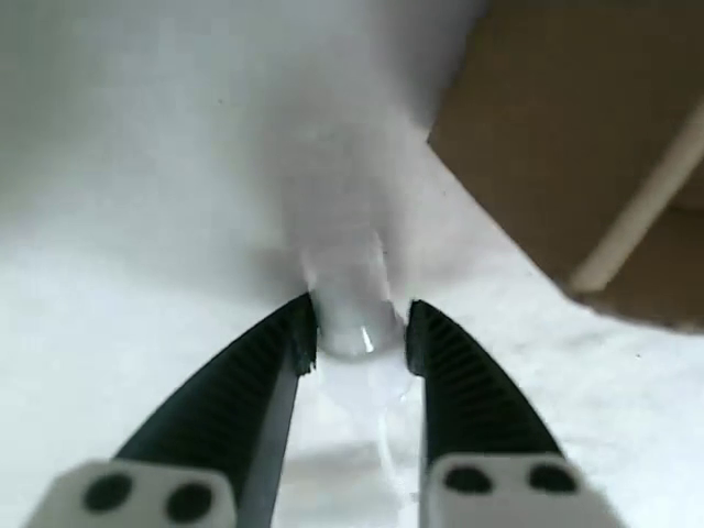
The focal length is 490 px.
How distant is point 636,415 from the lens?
8.03 inches

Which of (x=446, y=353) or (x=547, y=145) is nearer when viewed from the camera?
(x=547, y=145)

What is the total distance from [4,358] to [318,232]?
76mm

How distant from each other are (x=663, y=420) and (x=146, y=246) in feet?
0.714

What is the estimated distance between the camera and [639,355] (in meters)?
0.183

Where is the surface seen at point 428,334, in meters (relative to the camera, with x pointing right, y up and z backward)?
(0.016, -0.017, -0.119)

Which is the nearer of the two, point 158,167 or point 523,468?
point 523,468

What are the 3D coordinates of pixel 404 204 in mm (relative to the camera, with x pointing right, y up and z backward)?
(10, 15, -121)

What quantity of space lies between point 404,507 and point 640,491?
0.134m

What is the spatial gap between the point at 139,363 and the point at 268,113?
2.73 inches

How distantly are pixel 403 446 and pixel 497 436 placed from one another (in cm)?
9.1

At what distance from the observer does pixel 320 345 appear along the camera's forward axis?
13.1cm

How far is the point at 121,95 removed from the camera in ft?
0.303

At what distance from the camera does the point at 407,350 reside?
0.129 meters

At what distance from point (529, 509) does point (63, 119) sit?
10.2 cm

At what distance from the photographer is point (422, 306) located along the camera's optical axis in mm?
129

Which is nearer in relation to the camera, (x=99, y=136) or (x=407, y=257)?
(x=99, y=136)

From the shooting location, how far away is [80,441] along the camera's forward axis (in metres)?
0.130

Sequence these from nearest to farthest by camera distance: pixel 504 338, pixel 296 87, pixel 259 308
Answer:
pixel 296 87
pixel 259 308
pixel 504 338

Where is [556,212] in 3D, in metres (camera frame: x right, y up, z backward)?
(0.029, 0.008, -0.076)

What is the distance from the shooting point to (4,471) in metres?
0.128

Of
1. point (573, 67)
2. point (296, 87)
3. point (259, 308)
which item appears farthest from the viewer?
point (259, 308)

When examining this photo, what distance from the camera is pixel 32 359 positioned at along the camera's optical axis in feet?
0.374
